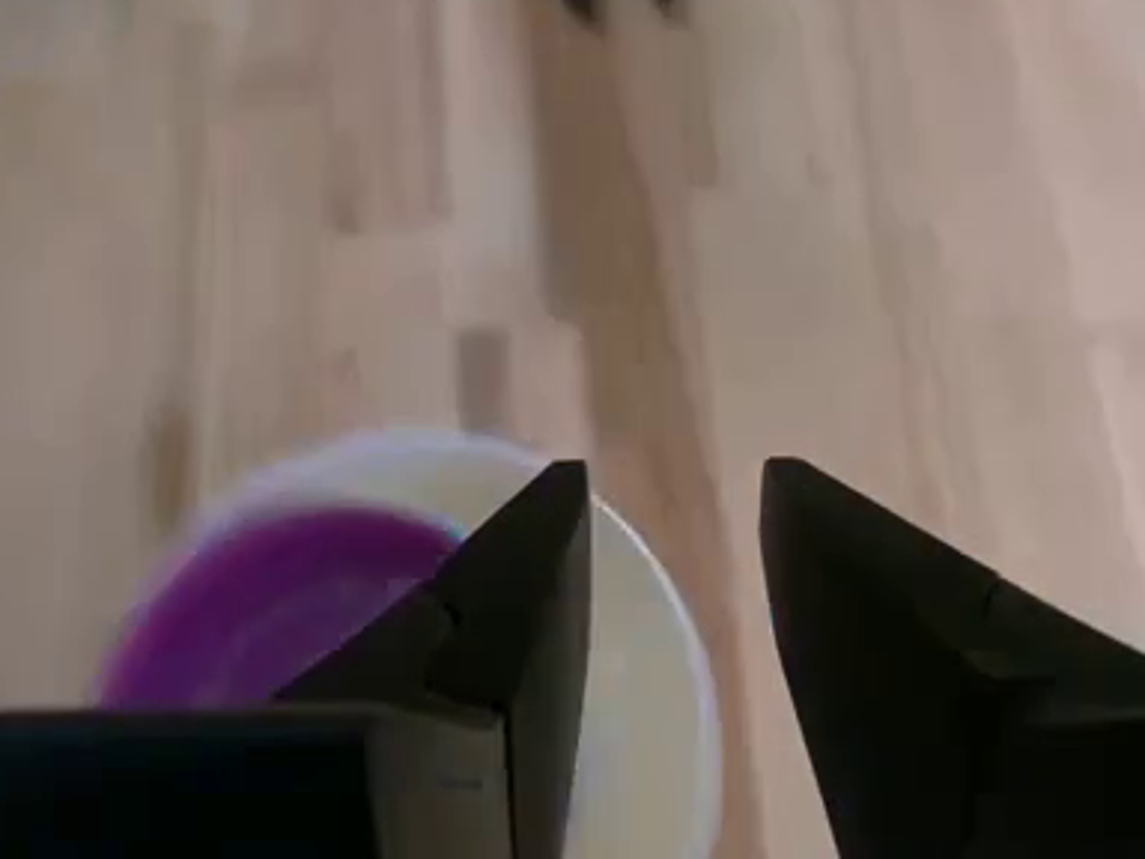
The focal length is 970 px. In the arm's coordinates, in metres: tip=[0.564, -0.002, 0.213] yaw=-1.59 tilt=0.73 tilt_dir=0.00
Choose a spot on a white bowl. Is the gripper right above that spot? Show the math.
White bowl: at (651, 684)
Going straight down, the gripper lands at: (638, 614)
Offset right in the image ≈ 0.003 m
Offset up in the image ≈ -0.018 m
Image right, in the arm's axes = (cos(yaw), sin(yaw)) = (cos(-1.59), sin(-1.59)) = (-0.019, -1.000)
Image up, in the arm's axes = (-sin(yaw), cos(yaw)) = (1.000, -0.019)
Move = offset right * image right + offset up * image up = 0.003 * (-0.019, -1.000) + (-0.018) * (1.000, -0.019) = (-0.018, -0.003) m
Target = tip + move = (0.564, -0.002) + (-0.018, -0.003) = (0.546, -0.005) m
Length of the move = sqrt((-0.018)^2 + (-0.003)^2) = 0.018 m
Lined up (within 0.02 m)? 0.018 < 0.02, so yes
